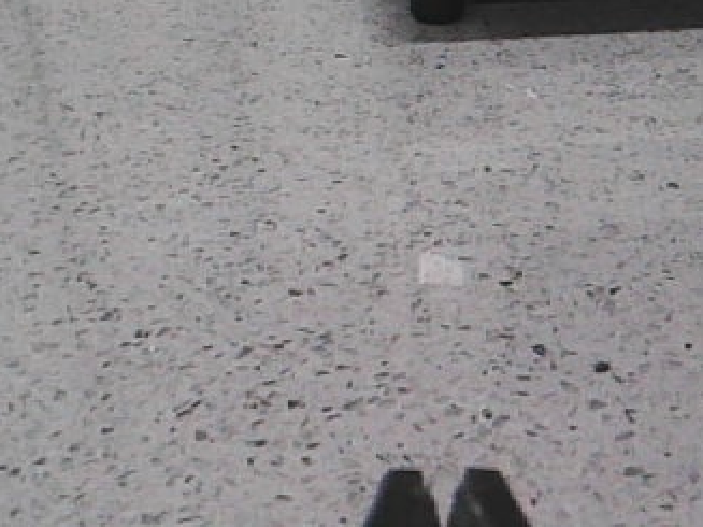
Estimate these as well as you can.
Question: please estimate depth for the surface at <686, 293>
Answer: 21.5 centimetres

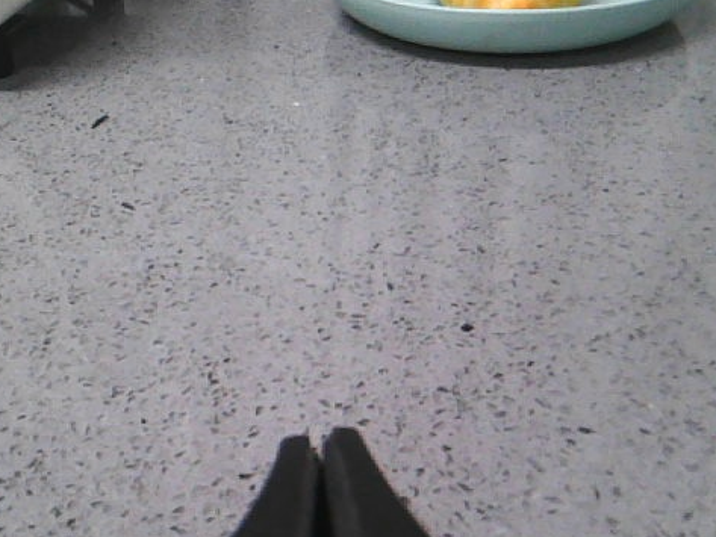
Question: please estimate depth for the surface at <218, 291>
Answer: 22.0 centimetres

